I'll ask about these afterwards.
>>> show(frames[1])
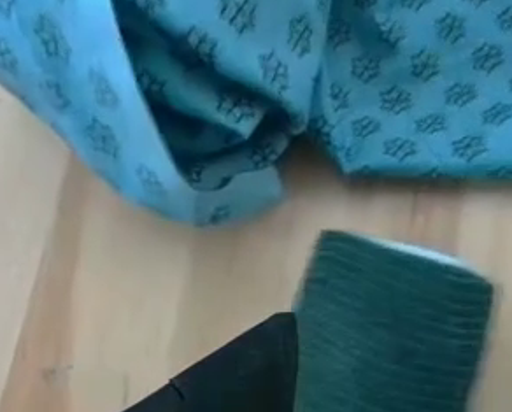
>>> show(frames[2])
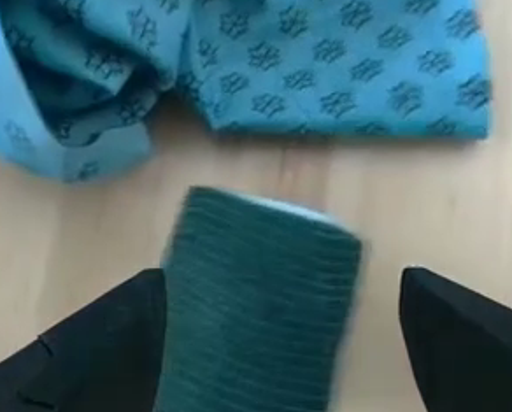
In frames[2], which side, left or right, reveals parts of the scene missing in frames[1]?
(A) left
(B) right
B
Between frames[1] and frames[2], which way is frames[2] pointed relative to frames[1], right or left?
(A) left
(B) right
B
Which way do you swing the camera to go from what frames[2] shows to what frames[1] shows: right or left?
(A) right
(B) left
B
